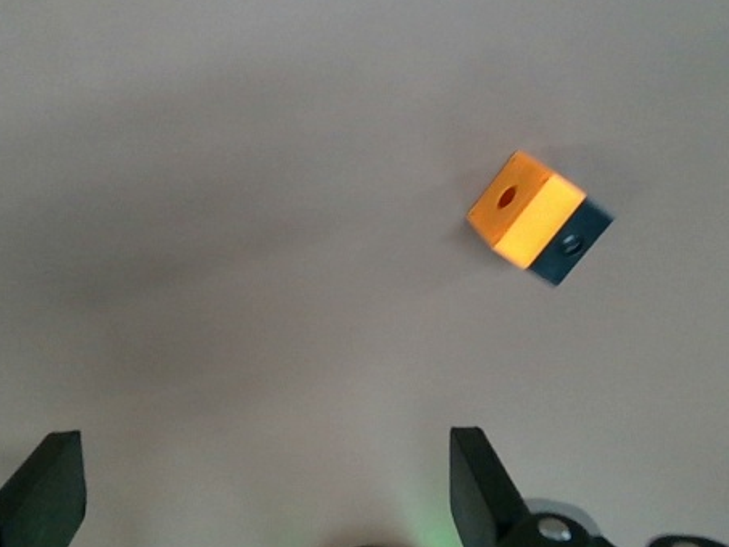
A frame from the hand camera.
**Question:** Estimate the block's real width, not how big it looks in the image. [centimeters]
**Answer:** About 9.1 cm across.

